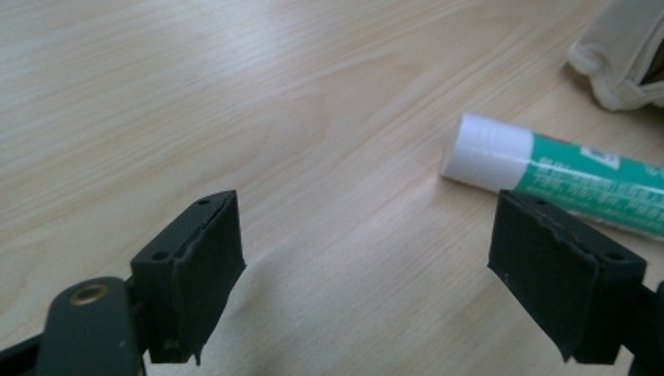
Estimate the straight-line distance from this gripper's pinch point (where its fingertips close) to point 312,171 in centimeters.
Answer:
3.7

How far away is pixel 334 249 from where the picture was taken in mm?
124

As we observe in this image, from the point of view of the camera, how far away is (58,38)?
178 mm

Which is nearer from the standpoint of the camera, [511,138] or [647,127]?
[511,138]

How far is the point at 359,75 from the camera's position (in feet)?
0.564

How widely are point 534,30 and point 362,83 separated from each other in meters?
0.116

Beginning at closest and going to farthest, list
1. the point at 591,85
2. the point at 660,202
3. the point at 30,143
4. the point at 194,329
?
the point at 194,329
the point at 660,202
the point at 30,143
the point at 591,85

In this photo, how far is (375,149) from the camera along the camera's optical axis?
0.148m

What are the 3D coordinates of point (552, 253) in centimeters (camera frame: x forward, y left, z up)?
(7.1, -4.7, -1.4)

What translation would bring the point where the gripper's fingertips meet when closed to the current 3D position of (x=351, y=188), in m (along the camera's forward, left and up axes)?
(0.025, 0.002, 0.006)

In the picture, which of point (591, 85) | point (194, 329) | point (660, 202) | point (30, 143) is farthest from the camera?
point (591, 85)

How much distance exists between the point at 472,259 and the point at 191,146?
12.2 centimetres

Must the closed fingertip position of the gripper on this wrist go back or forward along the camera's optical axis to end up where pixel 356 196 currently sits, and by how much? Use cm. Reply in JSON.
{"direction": "forward", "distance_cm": 2.4}

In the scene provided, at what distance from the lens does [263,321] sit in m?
0.111

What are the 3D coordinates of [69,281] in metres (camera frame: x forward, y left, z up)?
(0.115, 0.089, -0.032)

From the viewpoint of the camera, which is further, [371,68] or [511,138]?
[371,68]

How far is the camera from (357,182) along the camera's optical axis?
14.0 cm

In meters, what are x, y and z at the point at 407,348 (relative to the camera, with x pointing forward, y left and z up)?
(0.108, -0.025, -0.052)

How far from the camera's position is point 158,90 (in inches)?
6.35

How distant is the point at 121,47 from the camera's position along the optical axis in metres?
0.176

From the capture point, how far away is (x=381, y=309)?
11.4 cm

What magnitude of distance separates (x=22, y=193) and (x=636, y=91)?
0.856 feet

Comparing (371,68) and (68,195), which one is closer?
(68,195)

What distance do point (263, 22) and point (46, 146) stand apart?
123mm

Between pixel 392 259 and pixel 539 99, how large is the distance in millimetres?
117

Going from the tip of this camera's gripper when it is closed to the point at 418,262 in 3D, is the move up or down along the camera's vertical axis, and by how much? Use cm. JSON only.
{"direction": "down", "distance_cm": 2.1}

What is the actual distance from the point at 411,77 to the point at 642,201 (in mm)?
106
